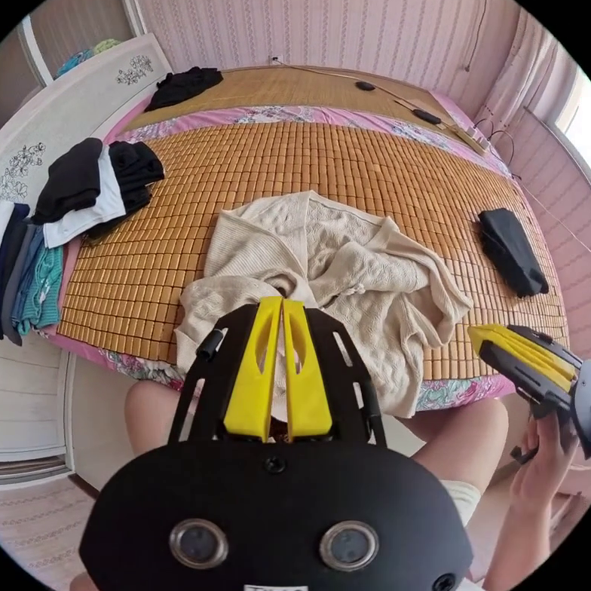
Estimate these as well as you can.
What is the depth value of the spot at 286,148?
Answer: 57.2 cm
What is the depth value of the spot at 204,218?
Answer: 47.1 cm
What is the depth value of the spot at 115,203?
Answer: 38.6 cm
What is the depth value of the spot at 444,424?
Answer: 36.6 cm
What is the depth value of the spot at 148,351?
Answer: 35.9 cm
What is the depth value of the spot at 167,170?
Answer: 54.1 cm
